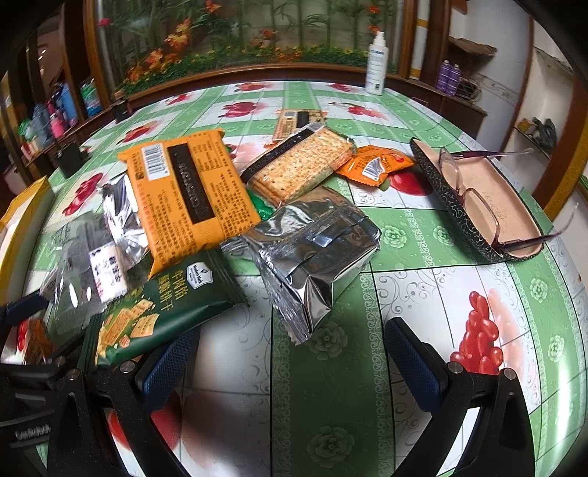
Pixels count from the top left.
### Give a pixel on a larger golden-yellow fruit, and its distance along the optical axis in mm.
The camera can't see the larger golden-yellow fruit from here.

### How much is the distance from the spot at pixel column 349, row 300 to the silver foil bag near column 312, row 253?
Roughly 38 millimeters.

### What is the distance between the camera and the green cracker bag?
Roughly 87 millimeters.

### What's the depth to the spot at pixel column 370, row 207?
Roughly 171 millimeters.

### Estimate, in the real 3D scene, the distance from the spot at pixel column 332, row 300 to the table near column 422, row 293.
Roughly 67 millimeters.

### need distance the spot at pixel column 291, row 127 to the spot at pixel column 195, row 414
Roughly 264 millimeters.

